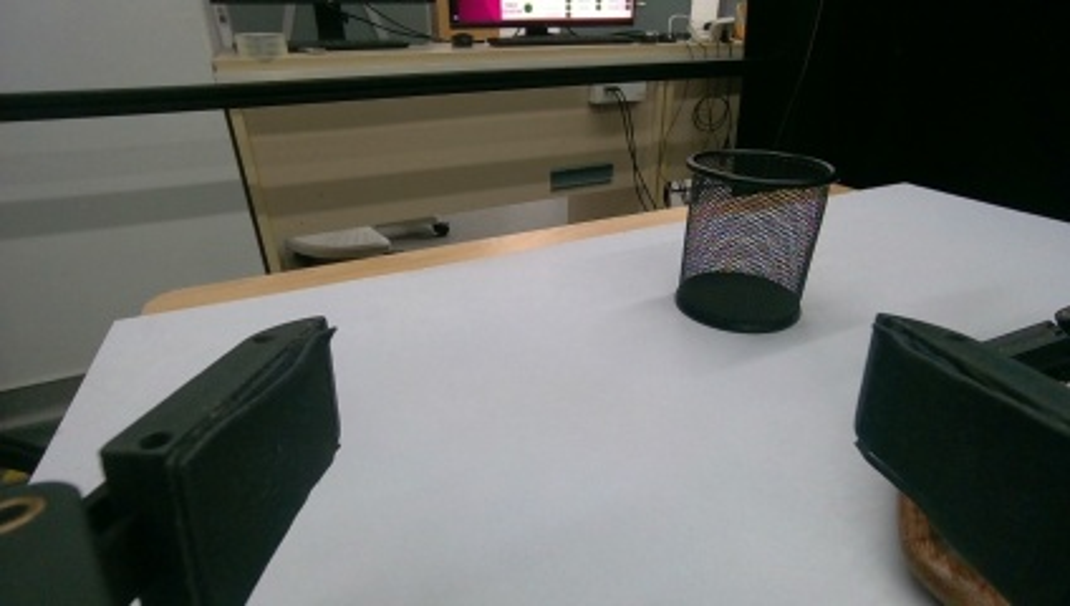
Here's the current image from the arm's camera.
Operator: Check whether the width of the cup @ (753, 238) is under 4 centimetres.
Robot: Nope
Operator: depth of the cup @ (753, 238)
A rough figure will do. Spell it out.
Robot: Thirty-two centimetres
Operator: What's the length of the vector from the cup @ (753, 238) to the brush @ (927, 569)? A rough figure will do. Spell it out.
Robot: Nineteen centimetres
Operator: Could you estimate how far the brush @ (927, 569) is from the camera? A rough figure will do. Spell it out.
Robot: Eighteen centimetres
